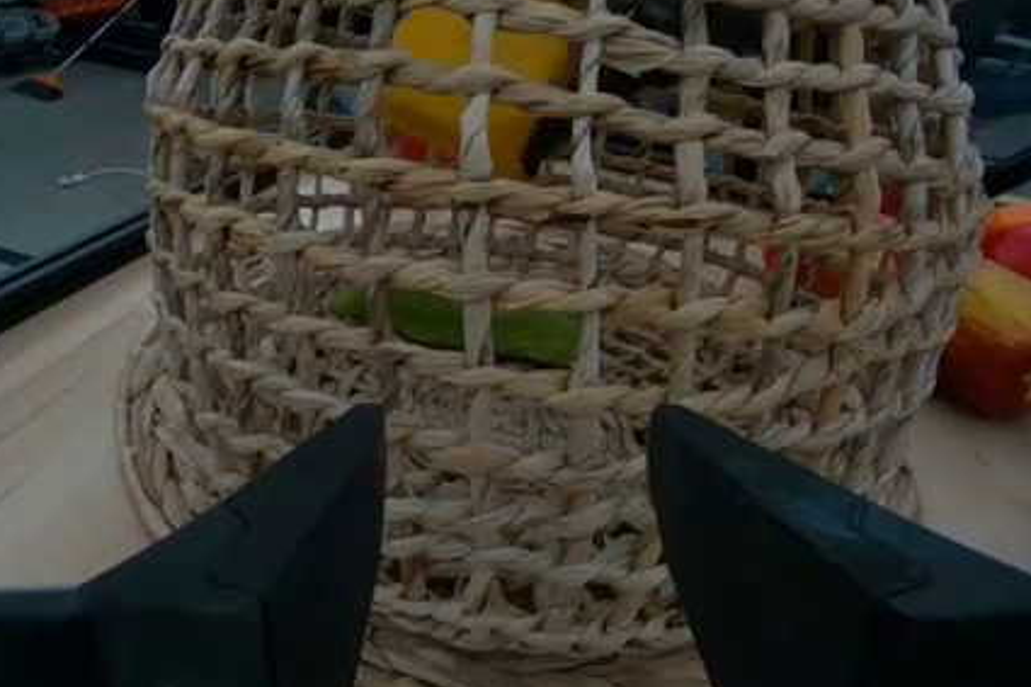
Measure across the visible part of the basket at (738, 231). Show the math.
Actual span: about 25.5 cm
Opposite edges: (156, 299), (954, 299)
Span in the image = 954 - 156 = 798 px
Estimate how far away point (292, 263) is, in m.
0.215
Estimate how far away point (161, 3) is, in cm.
463.3
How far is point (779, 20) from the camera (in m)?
0.202
